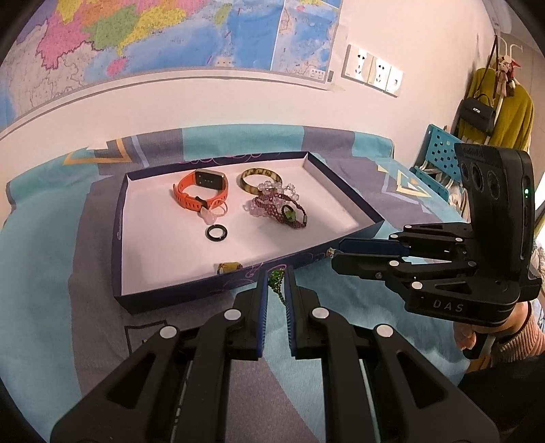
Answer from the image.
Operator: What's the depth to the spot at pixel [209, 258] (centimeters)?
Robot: Approx. 19.4 cm
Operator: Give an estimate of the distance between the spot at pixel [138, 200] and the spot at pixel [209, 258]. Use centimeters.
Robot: Approx. 13.5 cm
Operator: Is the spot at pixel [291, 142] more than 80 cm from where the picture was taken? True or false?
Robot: False
